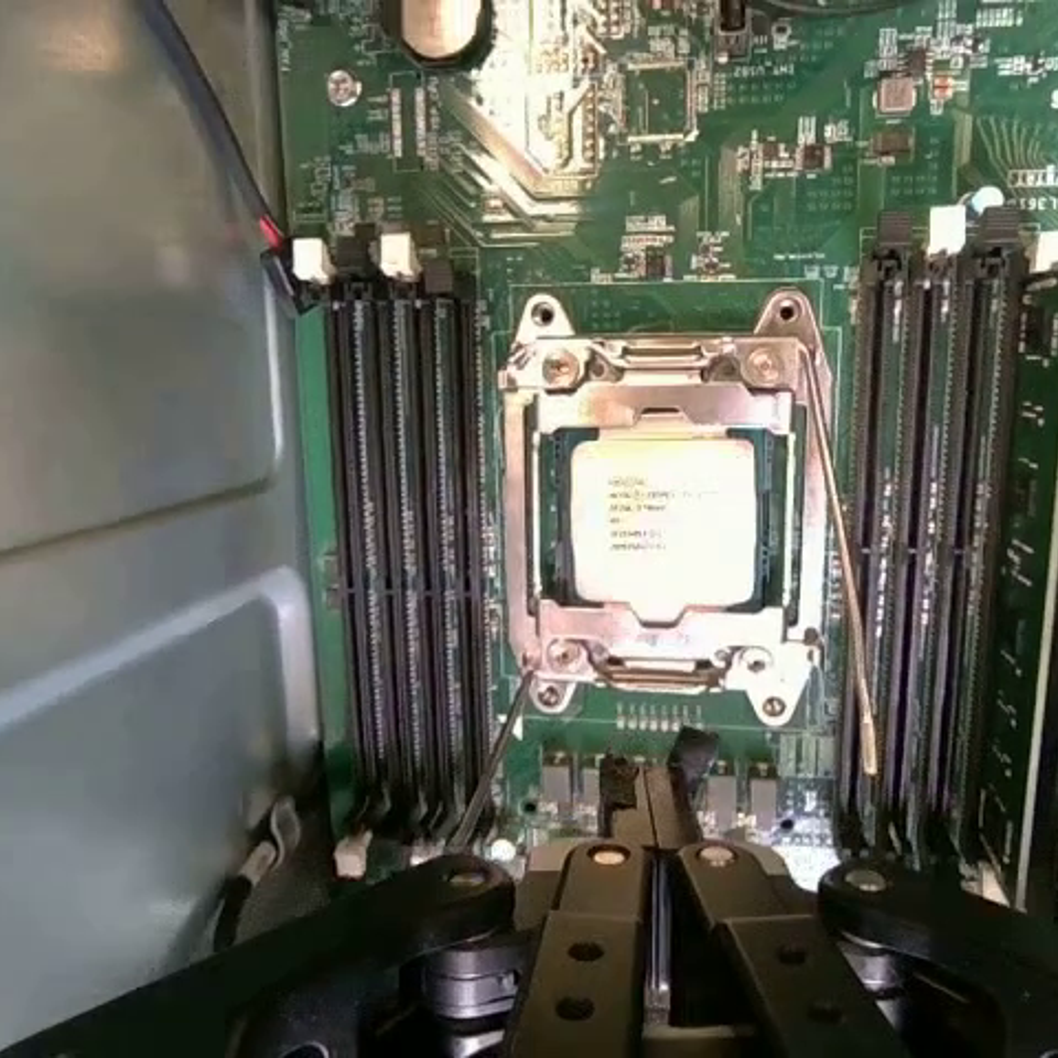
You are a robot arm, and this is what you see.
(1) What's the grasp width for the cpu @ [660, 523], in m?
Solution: 0.043 m, roughly.
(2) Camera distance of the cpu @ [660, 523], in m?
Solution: It's about 0.201 m away.
